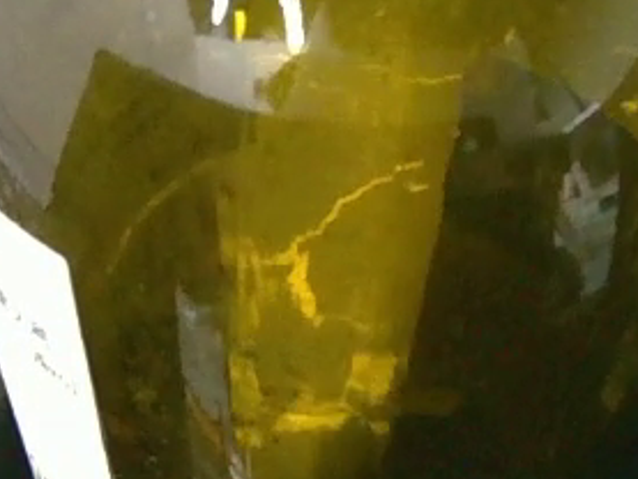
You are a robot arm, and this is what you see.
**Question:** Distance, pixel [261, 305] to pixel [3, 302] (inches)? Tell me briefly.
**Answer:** Pixel [261, 305] and pixel [3, 302] sit about 1.0in from each other.

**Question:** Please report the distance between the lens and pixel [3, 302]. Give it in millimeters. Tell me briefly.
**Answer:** From the lens, pixel [3, 302] is about 77mm away.

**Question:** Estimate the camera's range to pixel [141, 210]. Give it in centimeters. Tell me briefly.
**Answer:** From the lens, pixel [141, 210] is about 6.2cm away.

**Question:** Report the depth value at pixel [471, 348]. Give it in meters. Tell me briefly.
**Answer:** The estimated depth of pixel [471, 348] from the camera is 0.065m.

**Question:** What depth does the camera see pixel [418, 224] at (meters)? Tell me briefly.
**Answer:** Looking through the camera, pixel [418, 224] is about 0.060m away.

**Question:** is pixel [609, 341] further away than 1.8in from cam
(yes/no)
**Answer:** Yes

